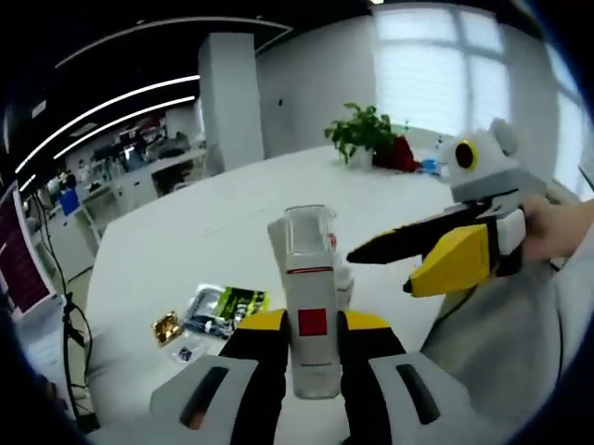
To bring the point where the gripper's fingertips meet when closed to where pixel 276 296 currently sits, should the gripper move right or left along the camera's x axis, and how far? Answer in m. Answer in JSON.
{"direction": "left", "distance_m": 0.045}

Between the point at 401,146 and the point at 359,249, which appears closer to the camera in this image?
the point at 359,249

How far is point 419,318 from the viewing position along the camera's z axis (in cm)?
26.9

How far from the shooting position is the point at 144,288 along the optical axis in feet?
1.155

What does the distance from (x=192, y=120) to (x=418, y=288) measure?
5.992 metres

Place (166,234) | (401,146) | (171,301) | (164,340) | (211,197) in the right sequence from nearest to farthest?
1. (164,340)
2. (171,301)
3. (166,234)
4. (211,197)
5. (401,146)

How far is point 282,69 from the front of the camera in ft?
8.886

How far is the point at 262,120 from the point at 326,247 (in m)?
4.141

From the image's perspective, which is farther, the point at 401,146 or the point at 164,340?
the point at 401,146

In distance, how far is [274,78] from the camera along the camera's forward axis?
292.7 cm

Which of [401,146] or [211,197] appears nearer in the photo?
[211,197]

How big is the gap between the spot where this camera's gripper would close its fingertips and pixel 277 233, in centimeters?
10.1

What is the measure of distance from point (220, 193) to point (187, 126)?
16.900ft

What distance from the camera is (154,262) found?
0.436 metres

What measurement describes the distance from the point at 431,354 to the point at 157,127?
6.019 m

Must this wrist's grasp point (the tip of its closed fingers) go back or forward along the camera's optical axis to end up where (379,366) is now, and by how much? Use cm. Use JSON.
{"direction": "back", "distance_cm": 7.4}

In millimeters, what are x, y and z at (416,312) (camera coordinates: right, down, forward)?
(205, 164, 281)

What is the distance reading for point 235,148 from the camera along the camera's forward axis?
9.015ft

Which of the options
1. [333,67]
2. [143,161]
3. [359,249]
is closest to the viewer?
[359,249]

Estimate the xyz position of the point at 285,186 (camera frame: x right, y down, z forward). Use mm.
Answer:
(-67, -146, 825)

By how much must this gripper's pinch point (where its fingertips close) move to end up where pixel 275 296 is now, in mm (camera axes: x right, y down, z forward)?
(-46, 90, 226)

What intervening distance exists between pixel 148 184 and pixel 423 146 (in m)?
3.216

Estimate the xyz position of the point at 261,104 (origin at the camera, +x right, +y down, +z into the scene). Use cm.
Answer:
(-80.6, -236.4, 342.3)

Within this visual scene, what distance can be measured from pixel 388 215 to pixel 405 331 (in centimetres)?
38.6

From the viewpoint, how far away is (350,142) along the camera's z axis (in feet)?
3.077

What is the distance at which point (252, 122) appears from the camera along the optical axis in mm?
2755

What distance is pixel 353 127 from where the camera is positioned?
878mm
